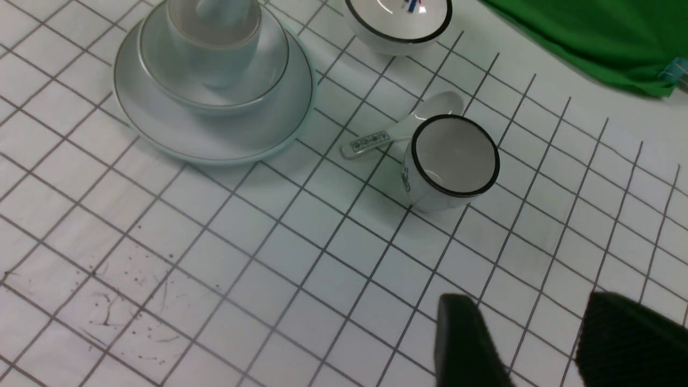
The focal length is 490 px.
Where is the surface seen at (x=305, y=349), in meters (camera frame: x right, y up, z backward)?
(-0.039, -0.122, -0.404)

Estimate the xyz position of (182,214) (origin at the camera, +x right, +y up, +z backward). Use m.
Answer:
(-0.148, -0.011, -0.424)

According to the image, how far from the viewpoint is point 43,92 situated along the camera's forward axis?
0.438m

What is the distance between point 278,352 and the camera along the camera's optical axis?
0.399 metres

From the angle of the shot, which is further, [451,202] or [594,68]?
[594,68]

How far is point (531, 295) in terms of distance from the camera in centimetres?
46.8

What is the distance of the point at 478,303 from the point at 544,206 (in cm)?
13.5

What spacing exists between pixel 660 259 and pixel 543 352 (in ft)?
0.594

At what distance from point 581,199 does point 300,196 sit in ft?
0.993

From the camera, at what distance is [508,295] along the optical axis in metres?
0.463

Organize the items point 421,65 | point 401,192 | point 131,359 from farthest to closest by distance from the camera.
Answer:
1. point 421,65
2. point 401,192
3. point 131,359

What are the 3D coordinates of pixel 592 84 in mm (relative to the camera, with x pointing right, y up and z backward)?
(290, 144, -595)

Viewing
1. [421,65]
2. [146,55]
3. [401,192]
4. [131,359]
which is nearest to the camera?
[131,359]

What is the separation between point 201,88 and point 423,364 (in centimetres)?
30.7

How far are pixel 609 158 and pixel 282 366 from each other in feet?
1.387

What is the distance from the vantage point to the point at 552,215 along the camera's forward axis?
0.508 m

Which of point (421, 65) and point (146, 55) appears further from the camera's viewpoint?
point (421, 65)

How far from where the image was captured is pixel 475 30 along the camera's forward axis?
1.926 feet

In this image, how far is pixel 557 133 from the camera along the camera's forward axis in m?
0.552

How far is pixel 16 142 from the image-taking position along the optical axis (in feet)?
1.366

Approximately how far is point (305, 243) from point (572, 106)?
0.362 meters

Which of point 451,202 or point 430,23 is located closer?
point 451,202

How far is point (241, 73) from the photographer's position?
431mm
